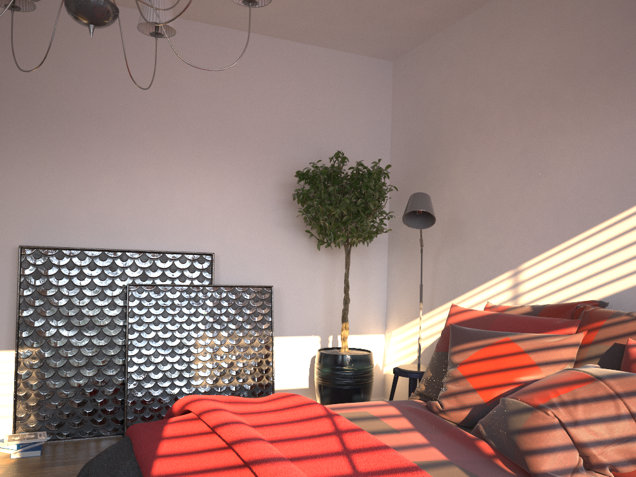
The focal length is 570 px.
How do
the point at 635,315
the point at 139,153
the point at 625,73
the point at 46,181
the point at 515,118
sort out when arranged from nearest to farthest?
the point at 635,315 → the point at 625,73 → the point at 515,118 → the point at 46,181 → the point at 139,153

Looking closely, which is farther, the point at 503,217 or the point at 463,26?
the point at 463,26

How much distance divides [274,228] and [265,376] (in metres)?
1.12

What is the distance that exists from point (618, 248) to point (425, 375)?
1.14m

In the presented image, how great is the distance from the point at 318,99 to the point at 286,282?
1476 mm

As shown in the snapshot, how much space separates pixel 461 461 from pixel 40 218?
3.10 meters

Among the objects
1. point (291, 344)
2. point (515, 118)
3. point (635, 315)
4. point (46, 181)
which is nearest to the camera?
point (635, 315)

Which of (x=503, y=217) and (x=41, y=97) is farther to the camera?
(x=41, y=97)

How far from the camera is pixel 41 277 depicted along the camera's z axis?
144 inches

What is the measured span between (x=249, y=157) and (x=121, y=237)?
1109 millimetres

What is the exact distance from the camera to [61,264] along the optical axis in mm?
3714

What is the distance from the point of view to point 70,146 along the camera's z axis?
3852 millimetres

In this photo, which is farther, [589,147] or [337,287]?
[337,287]

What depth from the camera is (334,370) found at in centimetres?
400

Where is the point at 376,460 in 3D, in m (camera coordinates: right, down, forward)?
(0.16, 0.62, 1.56)

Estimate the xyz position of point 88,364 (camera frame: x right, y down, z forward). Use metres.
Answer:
(-1.50, 0.82, 3.71)

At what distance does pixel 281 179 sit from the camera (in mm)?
4445

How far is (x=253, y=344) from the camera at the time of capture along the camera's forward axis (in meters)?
4.08

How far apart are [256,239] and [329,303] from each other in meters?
0.80

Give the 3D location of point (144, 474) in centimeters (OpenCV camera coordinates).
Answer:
(-54, 74, 176)

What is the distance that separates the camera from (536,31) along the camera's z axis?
340 cm

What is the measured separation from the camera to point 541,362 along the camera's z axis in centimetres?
237

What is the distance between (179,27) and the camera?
4183 millimetres
